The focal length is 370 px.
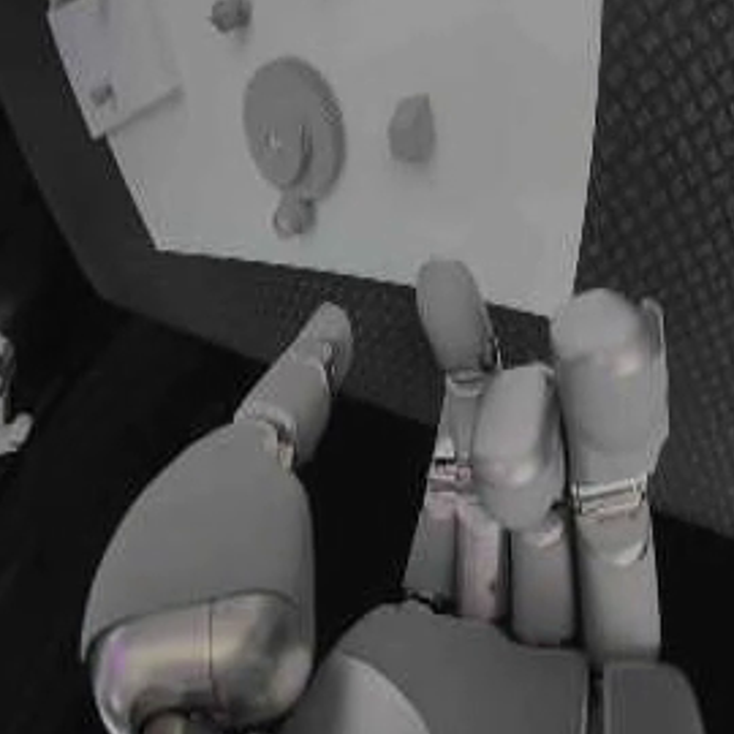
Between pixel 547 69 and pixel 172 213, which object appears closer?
pixel 547 69

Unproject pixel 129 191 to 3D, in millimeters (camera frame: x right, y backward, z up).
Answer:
(-246, -325, 148)

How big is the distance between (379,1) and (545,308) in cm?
14.0

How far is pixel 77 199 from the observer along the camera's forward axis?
15.95 inches

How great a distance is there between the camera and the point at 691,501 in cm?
18.3

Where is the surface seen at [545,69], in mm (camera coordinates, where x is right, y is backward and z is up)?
(65, -114, 92)

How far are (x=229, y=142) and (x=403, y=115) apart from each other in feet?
0.447

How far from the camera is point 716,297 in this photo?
0.386ft

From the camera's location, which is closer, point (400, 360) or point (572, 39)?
point (572, 39)

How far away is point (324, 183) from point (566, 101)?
121 millimetres

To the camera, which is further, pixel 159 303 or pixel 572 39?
pixel 159 303

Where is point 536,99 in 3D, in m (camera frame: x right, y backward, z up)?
(0.065, -0.122, 0.086)

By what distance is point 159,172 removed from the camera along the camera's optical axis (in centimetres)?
27.3

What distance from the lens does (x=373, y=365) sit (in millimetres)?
282

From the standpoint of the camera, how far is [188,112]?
0.215m

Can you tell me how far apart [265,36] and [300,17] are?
2.5 centimetres

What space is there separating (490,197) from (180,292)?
36.5 centimetres

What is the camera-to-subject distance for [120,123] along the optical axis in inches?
9.85

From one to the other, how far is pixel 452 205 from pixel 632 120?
0.287ft

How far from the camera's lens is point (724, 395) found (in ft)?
0.443

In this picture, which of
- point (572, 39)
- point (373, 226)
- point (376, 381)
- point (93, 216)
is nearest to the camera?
point (572, 39)

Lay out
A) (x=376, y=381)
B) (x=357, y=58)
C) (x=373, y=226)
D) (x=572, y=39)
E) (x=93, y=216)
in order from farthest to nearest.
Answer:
(x=93, y=216)
(x=376, y=381)
(x=373, y=226)
(x=357, y=58)
(x=572, y=39)

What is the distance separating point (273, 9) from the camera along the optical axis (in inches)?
5.79
